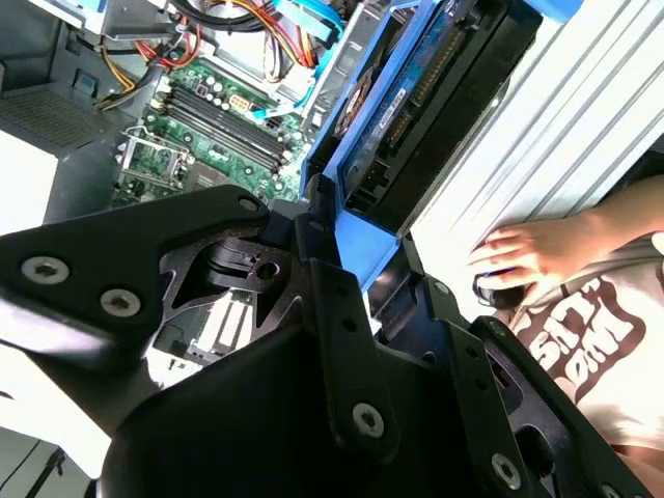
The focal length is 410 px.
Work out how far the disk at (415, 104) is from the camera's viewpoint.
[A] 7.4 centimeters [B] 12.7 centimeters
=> B
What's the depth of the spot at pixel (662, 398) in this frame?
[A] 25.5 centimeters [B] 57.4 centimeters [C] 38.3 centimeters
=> B
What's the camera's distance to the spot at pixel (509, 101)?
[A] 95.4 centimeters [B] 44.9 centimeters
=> B
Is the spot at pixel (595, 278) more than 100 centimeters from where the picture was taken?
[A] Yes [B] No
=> B
